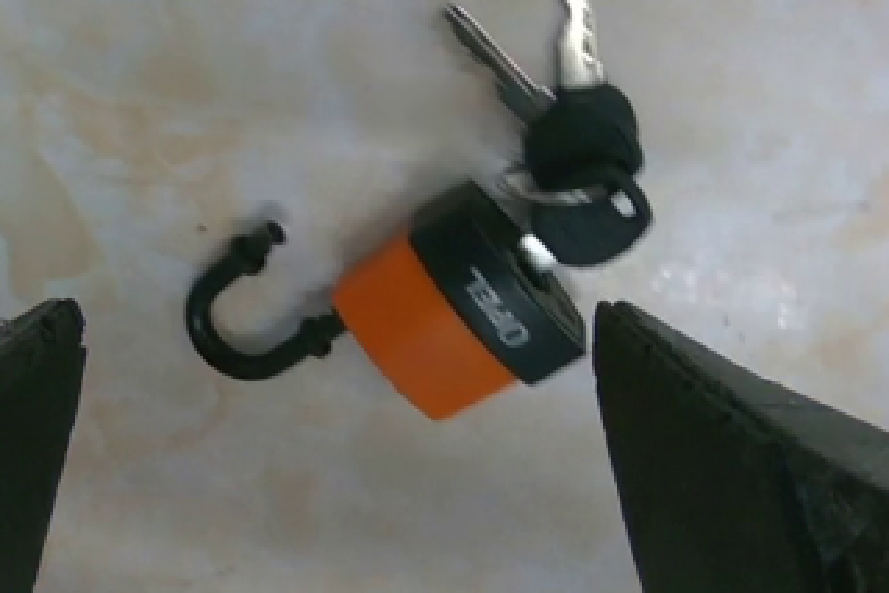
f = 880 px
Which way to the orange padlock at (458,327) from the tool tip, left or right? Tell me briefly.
The orange padlock at (458,327) is positioned to the gripper's right.
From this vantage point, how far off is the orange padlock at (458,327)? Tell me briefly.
The camera sees the orange padlock at (458,327) at a depth of 193 millimeters.
